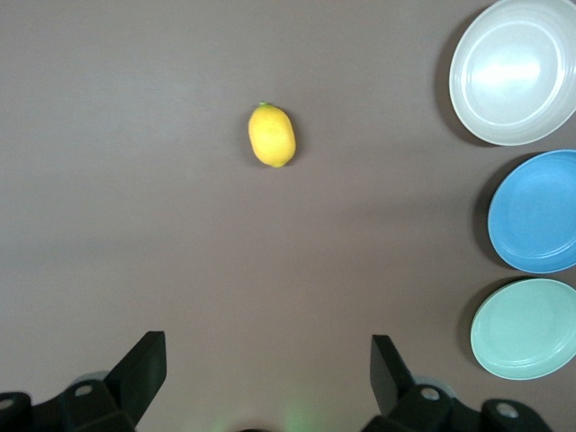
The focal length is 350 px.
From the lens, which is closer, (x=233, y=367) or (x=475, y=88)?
(x=475, y=88)

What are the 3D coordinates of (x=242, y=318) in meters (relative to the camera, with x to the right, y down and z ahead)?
(-0.085, 0.173, 0.614)

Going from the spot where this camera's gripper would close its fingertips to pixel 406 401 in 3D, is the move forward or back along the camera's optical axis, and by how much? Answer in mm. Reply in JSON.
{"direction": "back", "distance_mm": 62}

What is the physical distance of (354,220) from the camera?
56.6cm

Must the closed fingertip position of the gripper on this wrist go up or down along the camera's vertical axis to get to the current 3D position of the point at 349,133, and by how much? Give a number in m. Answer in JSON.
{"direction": "up", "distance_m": 0.193}

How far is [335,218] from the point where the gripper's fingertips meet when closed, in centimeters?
41.5

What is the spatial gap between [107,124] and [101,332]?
0.367 m

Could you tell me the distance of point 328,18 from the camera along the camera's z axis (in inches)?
19.19

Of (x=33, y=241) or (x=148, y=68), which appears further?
(x=33, y=241)

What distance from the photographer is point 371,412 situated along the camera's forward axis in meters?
0.669

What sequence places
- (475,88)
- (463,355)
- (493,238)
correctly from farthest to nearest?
(463,355), (493,238), (475,88)

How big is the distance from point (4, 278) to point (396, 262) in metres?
0.670

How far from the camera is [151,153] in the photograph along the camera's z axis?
1.767 ft

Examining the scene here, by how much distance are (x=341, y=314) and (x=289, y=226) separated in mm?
185

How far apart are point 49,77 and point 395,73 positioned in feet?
1.665

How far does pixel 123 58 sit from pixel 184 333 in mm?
458

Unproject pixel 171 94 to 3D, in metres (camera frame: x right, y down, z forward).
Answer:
(-0.177, -0.187, 0.515)

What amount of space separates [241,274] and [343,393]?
1.007ft

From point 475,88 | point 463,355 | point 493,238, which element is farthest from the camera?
point 463,355

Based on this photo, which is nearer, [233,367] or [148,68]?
[148,68]

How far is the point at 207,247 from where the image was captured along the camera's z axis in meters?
0.579

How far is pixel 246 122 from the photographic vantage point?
526mm

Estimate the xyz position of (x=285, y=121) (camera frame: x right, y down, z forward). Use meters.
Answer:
(-0.007, -0.135, 0.480)

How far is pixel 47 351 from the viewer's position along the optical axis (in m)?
0.635

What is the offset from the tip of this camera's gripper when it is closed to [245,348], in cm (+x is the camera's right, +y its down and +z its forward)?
(-7.2, 17.2, 46.6)

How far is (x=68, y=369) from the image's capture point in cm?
64.5

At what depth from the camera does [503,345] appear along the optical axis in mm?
616
